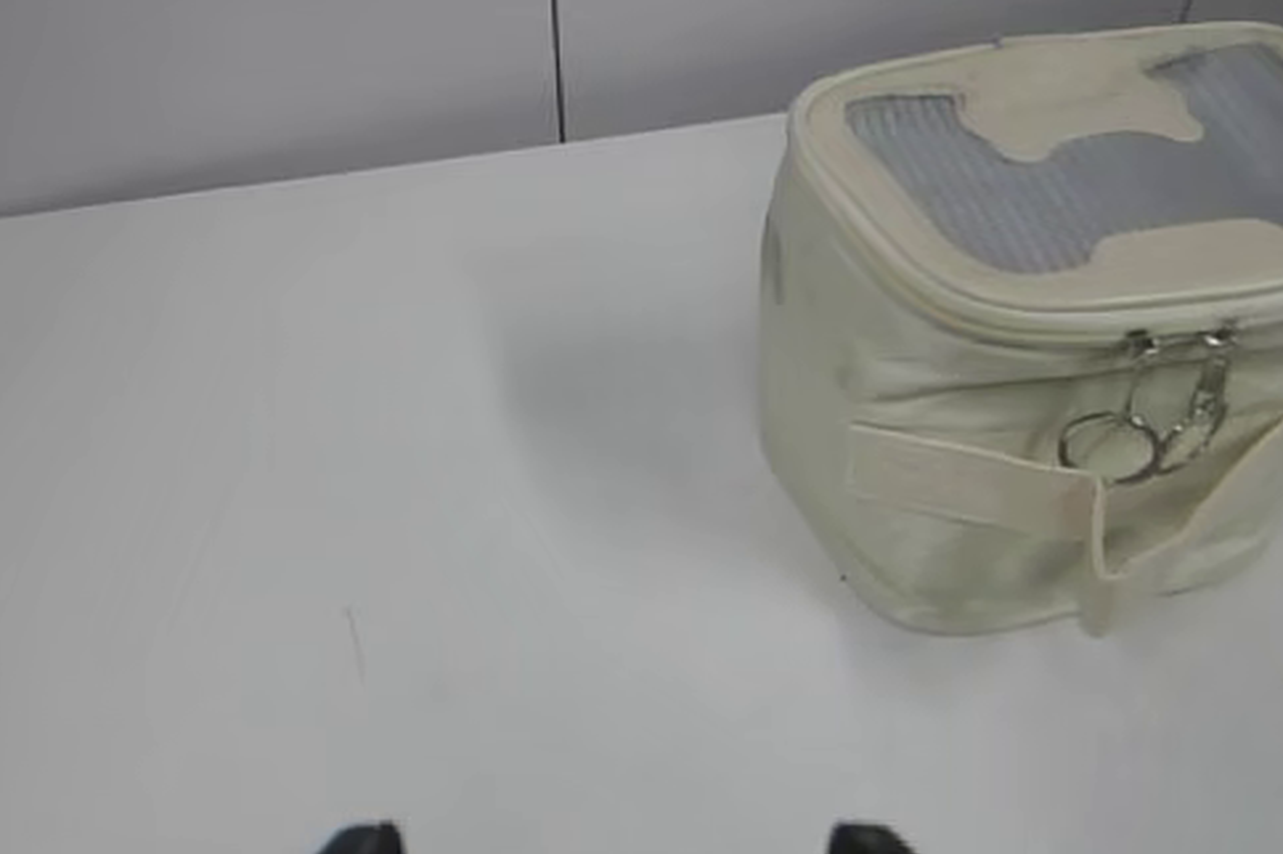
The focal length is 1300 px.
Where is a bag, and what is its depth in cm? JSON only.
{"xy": [1085, 274], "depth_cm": 38.1}
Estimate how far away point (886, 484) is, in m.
0.43
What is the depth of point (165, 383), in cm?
59.4
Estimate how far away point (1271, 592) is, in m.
0.48
